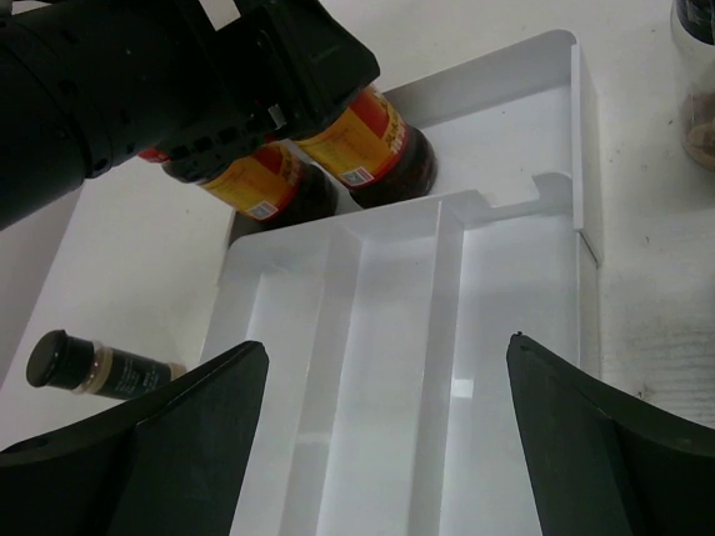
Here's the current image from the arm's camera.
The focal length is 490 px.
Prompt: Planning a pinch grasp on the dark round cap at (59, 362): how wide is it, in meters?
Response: 0.042 m.

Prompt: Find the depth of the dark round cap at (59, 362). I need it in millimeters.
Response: 332 mm.

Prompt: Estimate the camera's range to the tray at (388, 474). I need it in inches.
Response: 10.9 in.

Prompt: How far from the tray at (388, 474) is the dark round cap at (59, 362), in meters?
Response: 0.239 m.

